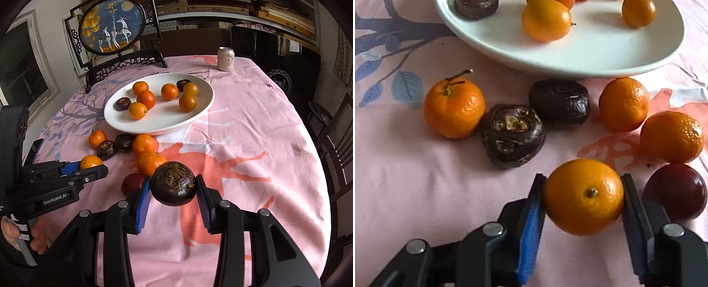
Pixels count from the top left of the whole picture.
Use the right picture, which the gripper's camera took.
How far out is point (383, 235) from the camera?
136mm

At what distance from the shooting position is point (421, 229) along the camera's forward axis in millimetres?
141

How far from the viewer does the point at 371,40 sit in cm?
21.0

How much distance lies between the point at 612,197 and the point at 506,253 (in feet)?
0.153

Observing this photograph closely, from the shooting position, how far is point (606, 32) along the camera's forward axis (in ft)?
0.754

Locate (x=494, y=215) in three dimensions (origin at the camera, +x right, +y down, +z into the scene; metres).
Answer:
(-0.022, 0.042, 0.150)

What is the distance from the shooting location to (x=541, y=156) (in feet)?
0.559

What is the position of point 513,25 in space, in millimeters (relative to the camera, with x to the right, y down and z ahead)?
(-19, -105, 221)

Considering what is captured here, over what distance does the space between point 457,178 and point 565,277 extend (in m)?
0.086

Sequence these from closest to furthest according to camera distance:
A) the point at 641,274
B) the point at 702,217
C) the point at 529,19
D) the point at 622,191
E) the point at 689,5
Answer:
the point at 641,274 → the point at 622,191 → the point at 702,217 → the point at 529,19 → the point at 689,5

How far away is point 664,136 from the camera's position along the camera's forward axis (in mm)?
148

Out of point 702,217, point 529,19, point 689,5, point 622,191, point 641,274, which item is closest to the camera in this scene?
point 641,274

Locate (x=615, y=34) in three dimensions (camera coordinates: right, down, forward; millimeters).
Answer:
(80, -106, 230)

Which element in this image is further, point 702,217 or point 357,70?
point 357,70

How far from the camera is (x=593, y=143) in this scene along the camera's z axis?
17.7 cm

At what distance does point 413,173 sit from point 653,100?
7.56 inches

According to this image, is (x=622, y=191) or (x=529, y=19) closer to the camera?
(x=622, y=191)

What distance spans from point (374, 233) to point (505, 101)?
0.423ft

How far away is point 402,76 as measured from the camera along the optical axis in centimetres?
19.2

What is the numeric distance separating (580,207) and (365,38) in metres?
0.254

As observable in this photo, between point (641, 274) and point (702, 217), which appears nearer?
point (641, 274)

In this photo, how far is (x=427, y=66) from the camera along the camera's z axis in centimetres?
19.9
